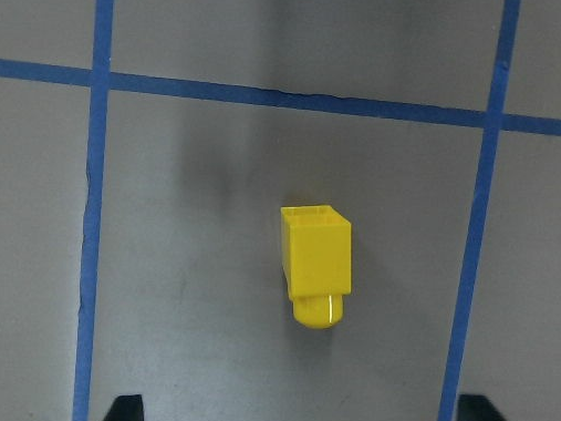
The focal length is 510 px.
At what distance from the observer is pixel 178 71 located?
300 millimetres

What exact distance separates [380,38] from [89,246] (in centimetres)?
21.5

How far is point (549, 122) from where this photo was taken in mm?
320

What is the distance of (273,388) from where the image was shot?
33.3 cm

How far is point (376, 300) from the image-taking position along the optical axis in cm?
32.9

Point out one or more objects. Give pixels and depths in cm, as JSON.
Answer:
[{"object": "yellow block", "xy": [317, 262], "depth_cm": 25.9}]

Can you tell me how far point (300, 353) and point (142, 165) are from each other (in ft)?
0.509

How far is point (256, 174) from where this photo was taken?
31.2cm

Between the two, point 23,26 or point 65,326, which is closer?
point 23,26

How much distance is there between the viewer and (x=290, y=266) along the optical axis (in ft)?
0.863

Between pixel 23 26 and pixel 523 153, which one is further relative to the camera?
pixel 523 153

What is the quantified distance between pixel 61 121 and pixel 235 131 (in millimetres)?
102

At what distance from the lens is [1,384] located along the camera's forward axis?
0.319 meters

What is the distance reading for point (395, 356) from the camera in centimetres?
33.5

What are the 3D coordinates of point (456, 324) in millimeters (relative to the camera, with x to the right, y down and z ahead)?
(114, 73, 335)

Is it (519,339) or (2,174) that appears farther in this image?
(519,339)

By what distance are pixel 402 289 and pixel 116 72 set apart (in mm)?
219

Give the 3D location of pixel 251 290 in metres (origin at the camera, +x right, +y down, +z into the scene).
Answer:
(-0.018, 0.051, 0.322)
